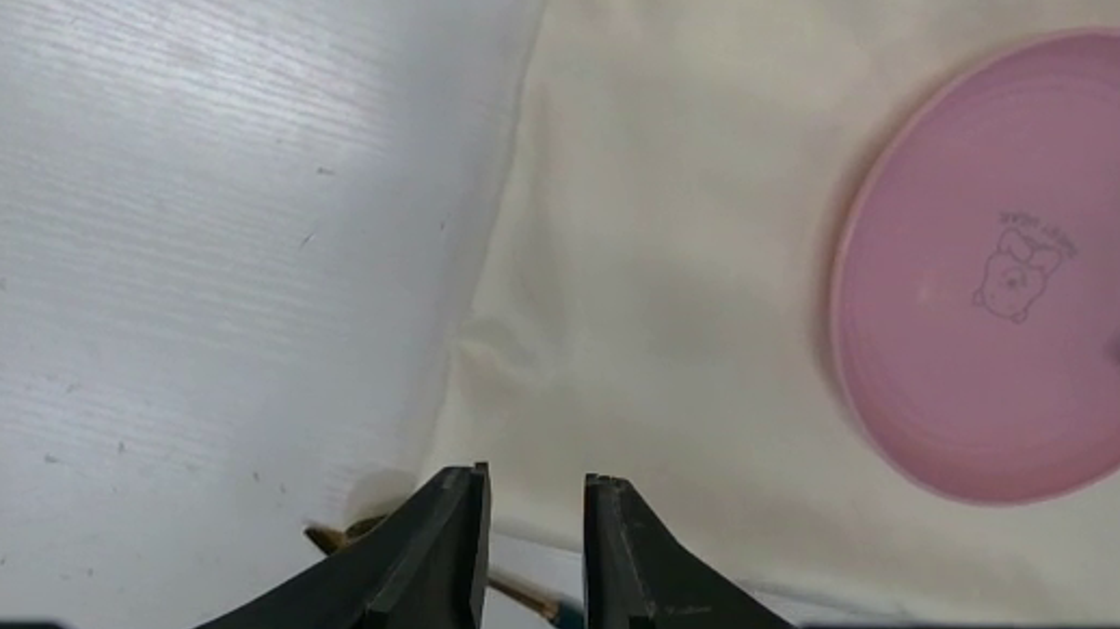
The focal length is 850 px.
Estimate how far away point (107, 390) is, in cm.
32.1
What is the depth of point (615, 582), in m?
0.103
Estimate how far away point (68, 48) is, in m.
0.283
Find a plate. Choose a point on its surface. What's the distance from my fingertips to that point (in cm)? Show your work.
Where the fingertips would meet: at (529, 492), depth ≈ 14.9 cm
Plate: at (1051, 232), depth ≈ 36.4 cm
Forward = object depth − fingertip depth = 36.4 − 14.9 = 21.5 cm
Right of the fingertips ≈ 21.7 cm
Down from the fingertips ≈ -8.8 cm
Straight-line distance = √(forward² + right² + down²) = √(21.5² + 21.7² + (-8.8)²) = 31.8 cm
